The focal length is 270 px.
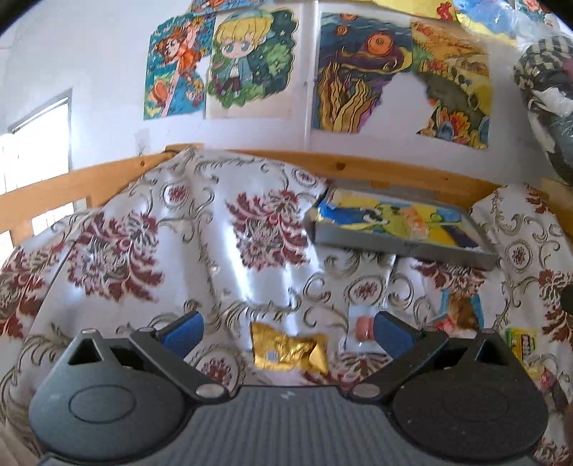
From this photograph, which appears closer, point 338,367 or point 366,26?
point 338,367

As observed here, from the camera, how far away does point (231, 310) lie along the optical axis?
0.974 feet

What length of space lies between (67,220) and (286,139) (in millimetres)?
575

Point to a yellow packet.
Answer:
[521, 342]

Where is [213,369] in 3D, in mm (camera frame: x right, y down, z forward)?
(-83, 133, 264)

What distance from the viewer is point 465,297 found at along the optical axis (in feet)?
1.163

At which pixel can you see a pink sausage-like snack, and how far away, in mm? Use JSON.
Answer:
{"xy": [364, 328], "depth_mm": 329}

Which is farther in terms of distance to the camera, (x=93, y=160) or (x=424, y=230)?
(x=93, y=160)

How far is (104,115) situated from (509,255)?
1.313m

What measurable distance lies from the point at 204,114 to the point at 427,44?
2.289 ft

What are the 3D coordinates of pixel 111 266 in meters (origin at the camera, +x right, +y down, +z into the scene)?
(-0.229, 0.023, 0.287)

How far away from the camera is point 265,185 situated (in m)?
0.506

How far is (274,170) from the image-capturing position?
1.758 ft

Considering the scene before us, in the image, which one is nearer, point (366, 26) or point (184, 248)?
point (184, 248)

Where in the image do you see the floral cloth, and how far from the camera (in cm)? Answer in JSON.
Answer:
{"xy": [143, 251], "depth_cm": 34.3}

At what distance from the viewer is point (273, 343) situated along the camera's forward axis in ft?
0.930

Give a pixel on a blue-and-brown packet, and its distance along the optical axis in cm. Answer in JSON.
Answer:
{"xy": [460, 312], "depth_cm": 34.3}

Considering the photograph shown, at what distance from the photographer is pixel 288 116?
26.25 inches

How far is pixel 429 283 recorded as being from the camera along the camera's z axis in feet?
1.278

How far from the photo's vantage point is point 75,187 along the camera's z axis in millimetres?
355

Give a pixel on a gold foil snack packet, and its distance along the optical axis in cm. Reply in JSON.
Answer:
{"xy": [288, 353], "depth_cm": 28.3}

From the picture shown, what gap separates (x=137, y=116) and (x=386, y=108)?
80.1 cm
